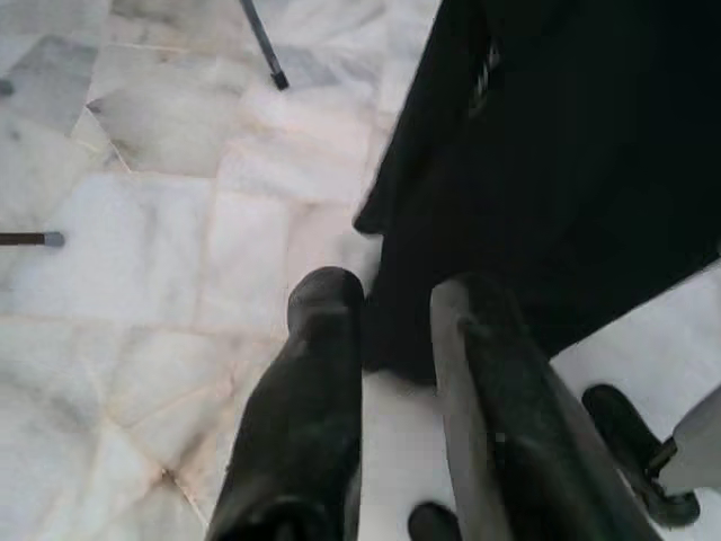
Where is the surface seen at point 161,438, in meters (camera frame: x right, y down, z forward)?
(-0.297, 0.250, 0.674)

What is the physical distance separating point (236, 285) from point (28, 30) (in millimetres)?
784

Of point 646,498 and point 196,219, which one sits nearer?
point 646,498

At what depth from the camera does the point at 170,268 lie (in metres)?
0.777

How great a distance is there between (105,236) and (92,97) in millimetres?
323

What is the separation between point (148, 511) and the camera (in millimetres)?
643

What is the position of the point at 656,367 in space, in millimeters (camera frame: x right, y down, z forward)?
(425, 144, 667)

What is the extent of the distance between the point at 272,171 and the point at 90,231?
0.337 metres

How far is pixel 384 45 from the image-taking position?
36.83 inches

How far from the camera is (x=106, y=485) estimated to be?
0.657 metres

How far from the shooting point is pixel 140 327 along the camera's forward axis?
0.741 m

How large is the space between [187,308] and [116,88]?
1.678 ft

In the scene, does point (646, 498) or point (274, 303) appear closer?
point (646, 498)

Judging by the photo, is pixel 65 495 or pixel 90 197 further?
pixel 90 197

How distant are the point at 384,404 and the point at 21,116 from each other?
90.3 cm

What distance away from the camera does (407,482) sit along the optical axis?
0.638 m

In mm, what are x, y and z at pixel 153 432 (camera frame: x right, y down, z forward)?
(-311, 241, 678)

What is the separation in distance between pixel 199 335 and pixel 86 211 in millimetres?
335

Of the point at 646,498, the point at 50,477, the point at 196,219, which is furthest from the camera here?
the point at 196,219

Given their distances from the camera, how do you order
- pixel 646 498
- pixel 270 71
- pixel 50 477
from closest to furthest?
1. pixel 646 498
2. pixel 50 477
3. pixel 270 71

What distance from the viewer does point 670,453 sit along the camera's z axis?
20.98 inches

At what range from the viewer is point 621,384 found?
0.661 m

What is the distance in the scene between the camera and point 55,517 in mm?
648
